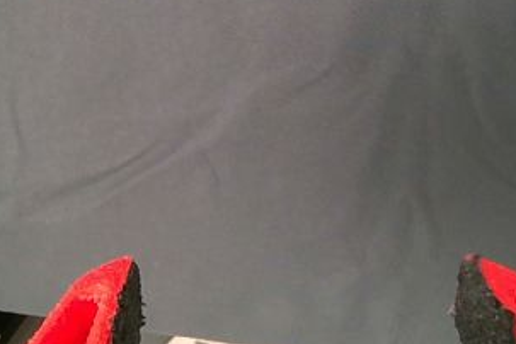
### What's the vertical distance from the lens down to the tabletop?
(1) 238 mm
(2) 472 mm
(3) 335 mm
1

